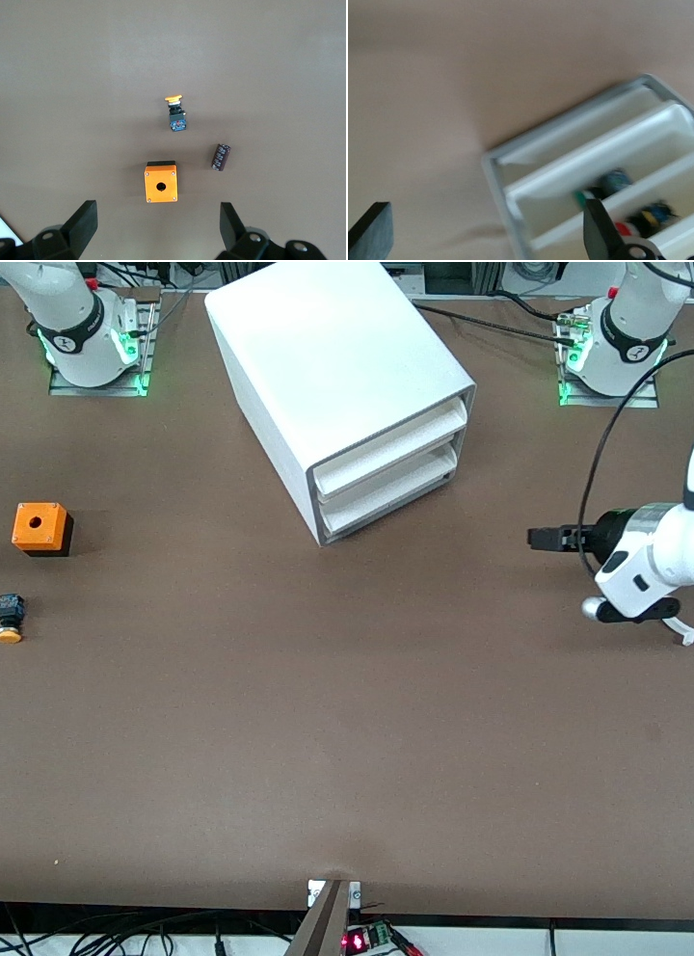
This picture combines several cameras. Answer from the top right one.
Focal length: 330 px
Operator: Say how far the tool tip is from the drawer fronts near column 616, row 164.
Robot: 33.6 cm
